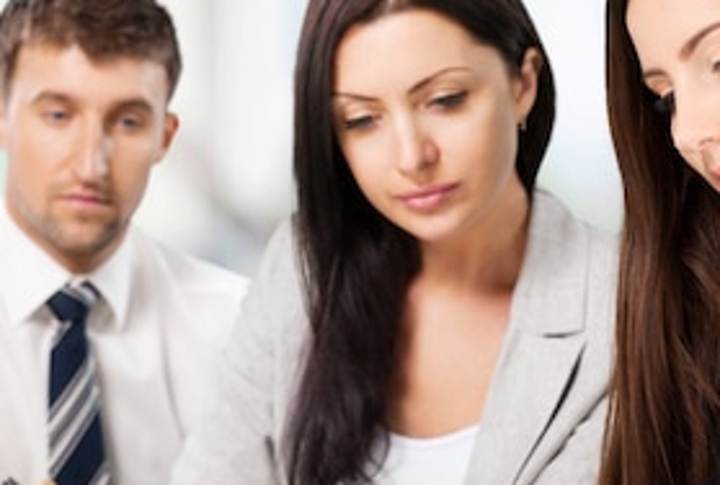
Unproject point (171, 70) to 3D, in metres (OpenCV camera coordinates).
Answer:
(-0.28, -0.25, 2.66)

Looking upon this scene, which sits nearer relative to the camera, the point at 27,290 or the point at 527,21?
the point at 527,21

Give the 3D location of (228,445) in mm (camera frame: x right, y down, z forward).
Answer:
(-156, 241, 2142)

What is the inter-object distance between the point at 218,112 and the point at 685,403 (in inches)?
118

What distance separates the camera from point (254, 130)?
452 centimetres

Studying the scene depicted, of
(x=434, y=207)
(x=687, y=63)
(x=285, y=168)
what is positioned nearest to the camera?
(x=687, y=63)

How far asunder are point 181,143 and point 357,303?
95.6 inches

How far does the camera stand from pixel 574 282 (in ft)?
6.81

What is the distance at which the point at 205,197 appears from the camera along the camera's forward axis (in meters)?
4.48

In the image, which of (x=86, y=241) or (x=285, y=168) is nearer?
(x=86, y=241)

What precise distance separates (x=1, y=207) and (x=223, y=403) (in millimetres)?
645

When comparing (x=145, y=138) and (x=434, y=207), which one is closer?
(x=434, y=207)

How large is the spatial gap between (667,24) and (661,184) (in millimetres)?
217

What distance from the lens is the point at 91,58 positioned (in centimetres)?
252

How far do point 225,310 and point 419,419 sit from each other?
68cm

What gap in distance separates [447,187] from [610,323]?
0.24 m

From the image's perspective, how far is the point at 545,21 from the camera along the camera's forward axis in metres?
4.02

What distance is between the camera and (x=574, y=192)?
402 cm

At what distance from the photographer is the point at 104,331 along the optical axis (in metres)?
2.61

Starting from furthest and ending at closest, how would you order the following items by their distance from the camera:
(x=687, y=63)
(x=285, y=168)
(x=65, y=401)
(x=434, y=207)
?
1. (x=285, y=168)
2. (x=65, y=401)
3. (x=434, y=207)
4. (x=687, y=63)

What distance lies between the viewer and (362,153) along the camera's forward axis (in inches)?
81.1

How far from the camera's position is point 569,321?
204cm

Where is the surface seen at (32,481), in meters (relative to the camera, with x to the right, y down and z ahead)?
(-0.46, 0.33, 2.51)
